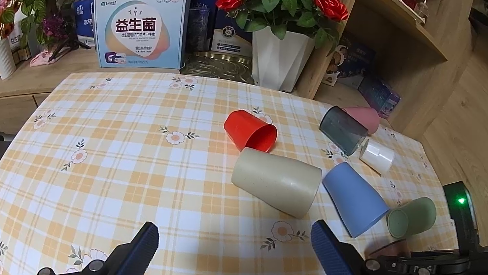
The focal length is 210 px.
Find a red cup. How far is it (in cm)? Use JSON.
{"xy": [251, 134], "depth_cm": 28.5}
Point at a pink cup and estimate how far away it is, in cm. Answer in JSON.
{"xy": [364, 116], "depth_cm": 41.5}
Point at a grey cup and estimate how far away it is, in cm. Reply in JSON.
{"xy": [344, 130], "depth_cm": 37.4}
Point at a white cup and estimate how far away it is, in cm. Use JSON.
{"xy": [378, 155], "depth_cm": 35.0}
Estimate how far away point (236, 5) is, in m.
0.320
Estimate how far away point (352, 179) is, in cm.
26.8
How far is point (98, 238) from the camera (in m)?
0.202
